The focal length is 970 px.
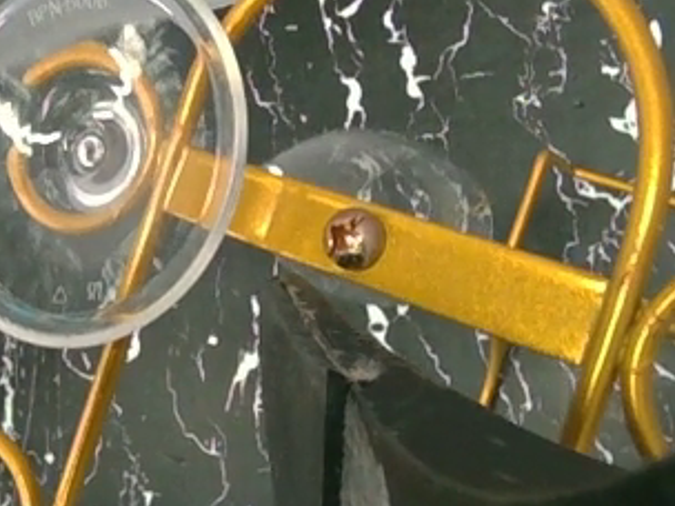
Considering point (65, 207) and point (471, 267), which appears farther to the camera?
point (65, 207)

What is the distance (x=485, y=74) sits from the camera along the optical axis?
495 mm

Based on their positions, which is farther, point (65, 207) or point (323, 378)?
point (65, 207)

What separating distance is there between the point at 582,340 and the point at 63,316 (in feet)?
0.272

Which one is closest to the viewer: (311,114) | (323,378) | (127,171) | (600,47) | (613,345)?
(323,378)

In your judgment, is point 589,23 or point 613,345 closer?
point 613,345

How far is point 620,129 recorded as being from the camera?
0.465 metres

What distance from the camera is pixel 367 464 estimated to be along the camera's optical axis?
8.1 cm

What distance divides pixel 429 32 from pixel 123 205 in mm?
369

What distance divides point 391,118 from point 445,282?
1.236ft

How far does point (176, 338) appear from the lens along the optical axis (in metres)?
0.553

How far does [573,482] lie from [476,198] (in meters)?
0.415

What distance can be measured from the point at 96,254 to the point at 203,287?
0.386 m

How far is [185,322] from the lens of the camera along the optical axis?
0.551m

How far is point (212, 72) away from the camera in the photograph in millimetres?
154

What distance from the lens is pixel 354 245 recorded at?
0.148 m

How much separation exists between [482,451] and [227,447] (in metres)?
0.463

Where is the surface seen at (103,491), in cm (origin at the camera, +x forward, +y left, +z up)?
(56.1, 13.8, -14.0)

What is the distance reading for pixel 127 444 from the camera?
21.96 inches

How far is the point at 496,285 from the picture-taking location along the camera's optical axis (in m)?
0.139

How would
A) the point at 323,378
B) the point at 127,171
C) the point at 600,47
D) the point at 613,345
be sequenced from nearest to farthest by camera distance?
the point at 323,378, the point at 613,345, the point at 127,171, the point at 600,47

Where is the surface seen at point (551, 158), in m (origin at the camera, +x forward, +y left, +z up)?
(0.469, -0.096, 0.045)

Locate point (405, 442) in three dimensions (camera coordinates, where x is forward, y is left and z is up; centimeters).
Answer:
(8.5, -0.5, -1.6)
